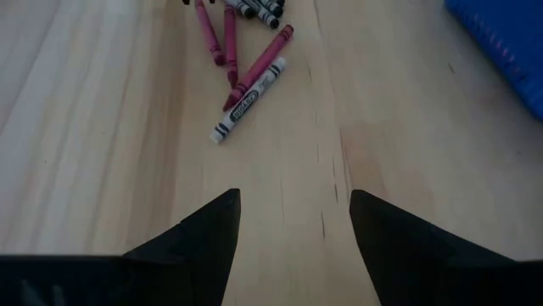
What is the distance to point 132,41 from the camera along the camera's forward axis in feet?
0.80

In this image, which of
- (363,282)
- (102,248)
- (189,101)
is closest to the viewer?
(363,282)

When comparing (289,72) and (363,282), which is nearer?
(363,282)

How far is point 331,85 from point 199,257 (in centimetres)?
16.7

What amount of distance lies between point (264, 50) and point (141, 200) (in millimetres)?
145

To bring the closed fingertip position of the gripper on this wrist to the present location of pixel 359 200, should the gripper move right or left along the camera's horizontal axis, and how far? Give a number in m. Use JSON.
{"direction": "right", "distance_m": 0.020}

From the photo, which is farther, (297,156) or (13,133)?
(13,133)

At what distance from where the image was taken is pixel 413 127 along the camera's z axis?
0.587 ft

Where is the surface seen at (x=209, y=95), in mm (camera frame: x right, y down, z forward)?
(-48, -45, 207)

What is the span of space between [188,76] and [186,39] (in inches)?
1.72

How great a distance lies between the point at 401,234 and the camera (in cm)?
7.3

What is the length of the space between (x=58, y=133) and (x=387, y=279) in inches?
9.32

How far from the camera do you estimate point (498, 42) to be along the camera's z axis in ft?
0.60

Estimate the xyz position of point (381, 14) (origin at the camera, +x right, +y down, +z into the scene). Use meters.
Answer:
(0.090, -0.117, 0.228)

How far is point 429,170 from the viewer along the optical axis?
0.542 ft

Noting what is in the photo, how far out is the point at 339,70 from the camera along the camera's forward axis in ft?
0.67

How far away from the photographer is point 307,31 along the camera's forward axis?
22.7 cm

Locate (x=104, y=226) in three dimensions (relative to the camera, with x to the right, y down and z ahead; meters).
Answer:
(-0.104, 0.044, 0.169)

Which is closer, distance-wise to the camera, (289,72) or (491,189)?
(491,189)

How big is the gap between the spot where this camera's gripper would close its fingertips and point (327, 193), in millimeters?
60

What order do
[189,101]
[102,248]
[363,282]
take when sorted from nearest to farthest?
1. [363,282]
2. [102,248]
3. [189,101]

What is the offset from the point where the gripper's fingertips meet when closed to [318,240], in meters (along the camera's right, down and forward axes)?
(0.015, 0.028, 0.044)

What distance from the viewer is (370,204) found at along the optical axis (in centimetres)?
9.1

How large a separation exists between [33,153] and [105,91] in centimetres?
6.7

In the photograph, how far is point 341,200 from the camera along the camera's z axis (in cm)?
16.2

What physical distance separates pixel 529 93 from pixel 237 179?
0.19m

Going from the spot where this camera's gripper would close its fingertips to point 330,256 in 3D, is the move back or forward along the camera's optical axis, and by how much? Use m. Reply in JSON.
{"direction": "forward", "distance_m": 0.039}
